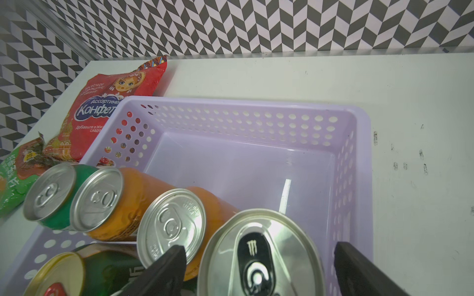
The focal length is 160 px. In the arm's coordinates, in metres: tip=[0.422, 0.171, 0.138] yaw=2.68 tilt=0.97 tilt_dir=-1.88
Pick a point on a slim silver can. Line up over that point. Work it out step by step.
Slim silver can: at (258, 256)
Where the gripper would land: (249, 248)
Gap right in the picture ~ 0.008 m
Gap up in the picture ~ -0.003 m
Picture right, in the arm's axes = (cos(yaw), sin(yaw)) = (cos(2.68), sin(2.68)) = (-0.895, 0.445)
Picture up, in the arm's axes = (-sin(yaw), cos(yaw)) = (-0.445, -0.895)
Move = gap right * picture right + gap up * picture up = 0.008 * (-0.895, 0.445) + (-0.003) * (-0.445, -0.895) = (-0.006, 0.006) m
Goal = tip + move = (0.422, 0.171) + (-0.006, 0.006) = (0.416, 0.177) m
Length of the move = sqrt((-0.006)**2 + 0.006**2) = 0.008 m
Lined up before moving (within 0.02 m)? 0.008 < 0.02, so yes
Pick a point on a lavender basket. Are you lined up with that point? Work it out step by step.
Lavender basket: at (231, 120)
Where the gripper would land: (249, 248)
Gap right in the picture ~ -0.041 m
Gap up in the picture ~ 0.147 m
Picture right, in the arm's axes = (cos(yaw), sin(yaw)) = (cos(2.68), sin(2.68)) = (-0.895, 0.445)
Picture up, in the arm's axes = (-sin(yaw), cos(yaw)) = (-0.445, -0.895)
Move = gap right * picture right + gap up * picture up = -0.041 * (-0.895, 0.445) + 0.147 * (-0.445, -0.895) = (-0.029, -0.150) m
Goal = tip + move = (0.422, 0.171) + (-0.029, -0.150) = (0.393, 0.021) m
Length of the move = sqrt((-0.029)**2 + (-0.150)**2) = 0.153 m
Lined up (within 0.02 m)? 0.153 >= 0.02, so no
